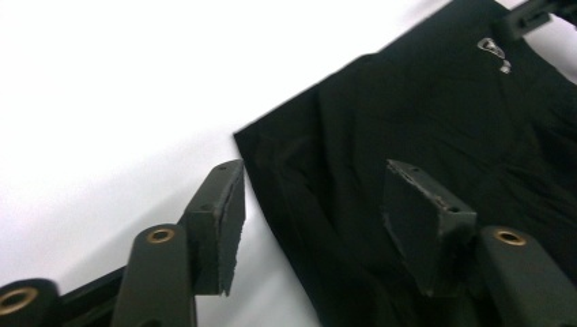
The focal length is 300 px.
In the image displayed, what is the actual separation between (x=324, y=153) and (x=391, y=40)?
0.15 m

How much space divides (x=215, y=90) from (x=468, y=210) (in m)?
0.16

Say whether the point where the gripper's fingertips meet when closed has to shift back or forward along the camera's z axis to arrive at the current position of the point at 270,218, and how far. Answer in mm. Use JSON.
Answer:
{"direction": "forward", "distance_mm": 43}

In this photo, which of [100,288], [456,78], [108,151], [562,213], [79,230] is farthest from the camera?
[456,78]

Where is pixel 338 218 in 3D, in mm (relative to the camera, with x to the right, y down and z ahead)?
(27, 30, 164)

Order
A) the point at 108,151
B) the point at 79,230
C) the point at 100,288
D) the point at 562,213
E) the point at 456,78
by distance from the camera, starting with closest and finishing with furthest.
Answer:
1. the point at 100,288
2. the point at 79,230
3. the point at 108,151
4. the point at 562,213
5. the point at 456,78

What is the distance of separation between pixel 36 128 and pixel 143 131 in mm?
52

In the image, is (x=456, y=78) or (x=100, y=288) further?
(x=456, y=78)

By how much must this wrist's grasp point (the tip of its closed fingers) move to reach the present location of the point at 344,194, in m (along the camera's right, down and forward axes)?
(0.023, 0.010, 0.057)

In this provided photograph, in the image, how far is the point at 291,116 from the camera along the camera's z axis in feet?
0.63

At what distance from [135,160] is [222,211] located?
0.10m

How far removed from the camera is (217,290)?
74 mm

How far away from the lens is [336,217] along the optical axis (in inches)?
6.46

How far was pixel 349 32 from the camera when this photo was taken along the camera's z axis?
0.862ft

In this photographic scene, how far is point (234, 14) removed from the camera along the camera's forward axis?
0.787ft

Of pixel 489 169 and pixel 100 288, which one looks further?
pixel 489 169

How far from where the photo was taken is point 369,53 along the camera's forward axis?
24.5 centimetres

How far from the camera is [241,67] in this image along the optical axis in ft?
0.69

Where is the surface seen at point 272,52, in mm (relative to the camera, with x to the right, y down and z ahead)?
(-12, -85, 226)

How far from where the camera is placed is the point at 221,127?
0.589 ft

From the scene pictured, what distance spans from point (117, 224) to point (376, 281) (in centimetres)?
12.7

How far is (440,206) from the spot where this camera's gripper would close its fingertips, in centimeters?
4.9

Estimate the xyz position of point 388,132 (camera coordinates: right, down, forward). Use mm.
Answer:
(69, -21, 203)

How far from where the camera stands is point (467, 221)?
7.2cm

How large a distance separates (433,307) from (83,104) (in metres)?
0.21

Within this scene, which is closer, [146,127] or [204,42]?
[146,127]

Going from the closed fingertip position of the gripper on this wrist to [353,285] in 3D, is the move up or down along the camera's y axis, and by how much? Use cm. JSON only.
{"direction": "down", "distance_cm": 5.0}
